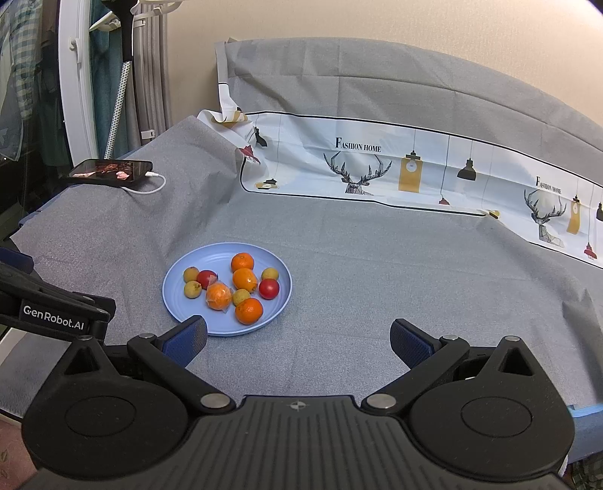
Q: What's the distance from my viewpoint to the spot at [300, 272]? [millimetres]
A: 487 mm
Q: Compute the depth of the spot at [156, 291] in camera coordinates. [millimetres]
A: 383 mm
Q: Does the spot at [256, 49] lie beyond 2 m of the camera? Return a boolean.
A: false
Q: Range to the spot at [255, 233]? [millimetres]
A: 570 mm
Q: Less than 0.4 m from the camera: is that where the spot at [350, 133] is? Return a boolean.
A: false
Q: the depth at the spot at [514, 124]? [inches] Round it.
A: 22 in
